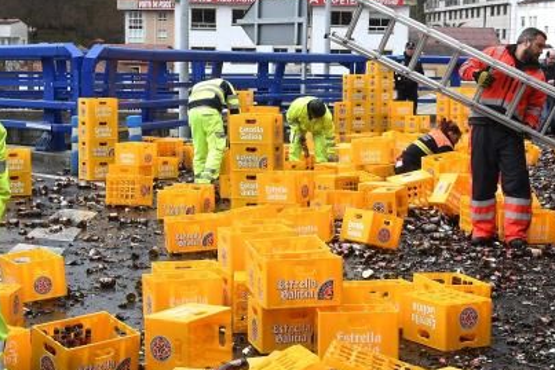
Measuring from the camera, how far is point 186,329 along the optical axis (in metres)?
6.49

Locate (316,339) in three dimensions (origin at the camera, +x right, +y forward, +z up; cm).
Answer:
(25, 712, -100)

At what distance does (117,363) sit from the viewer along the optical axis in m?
6.40

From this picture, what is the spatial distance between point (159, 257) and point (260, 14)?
19.5 metres

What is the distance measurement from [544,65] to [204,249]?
9.06 m

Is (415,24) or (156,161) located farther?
(156,161)

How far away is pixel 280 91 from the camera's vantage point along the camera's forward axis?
24.7 m

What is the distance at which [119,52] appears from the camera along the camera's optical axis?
705 inches

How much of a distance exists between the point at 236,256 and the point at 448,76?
4.61 m

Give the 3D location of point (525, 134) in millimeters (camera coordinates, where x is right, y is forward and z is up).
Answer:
(2459, 11069, 498)

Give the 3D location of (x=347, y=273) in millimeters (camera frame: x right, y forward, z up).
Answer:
(631, 9904, -794)

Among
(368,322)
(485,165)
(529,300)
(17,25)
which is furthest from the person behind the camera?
(17,25)

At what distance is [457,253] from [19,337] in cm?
529

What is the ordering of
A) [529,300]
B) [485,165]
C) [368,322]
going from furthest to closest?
[485,165] > [529,300] > [368,322]

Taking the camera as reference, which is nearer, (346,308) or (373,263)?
(346,308)

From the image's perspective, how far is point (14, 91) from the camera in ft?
67.8

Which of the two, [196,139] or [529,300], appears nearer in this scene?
[529,300]

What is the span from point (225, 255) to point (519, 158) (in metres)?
3.58

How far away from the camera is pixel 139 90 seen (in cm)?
1983

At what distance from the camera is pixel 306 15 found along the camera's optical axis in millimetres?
28786

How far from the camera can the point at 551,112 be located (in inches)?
437

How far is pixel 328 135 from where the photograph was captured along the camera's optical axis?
55.1 ft

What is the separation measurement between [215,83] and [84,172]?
265cm
